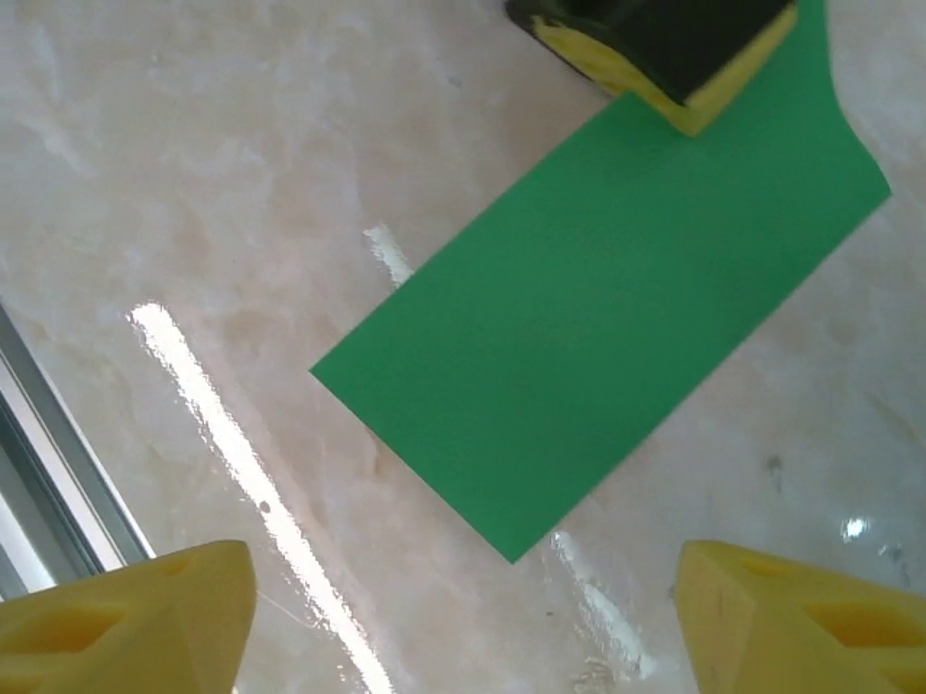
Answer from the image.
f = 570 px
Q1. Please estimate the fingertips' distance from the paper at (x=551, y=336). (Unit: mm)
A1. 110

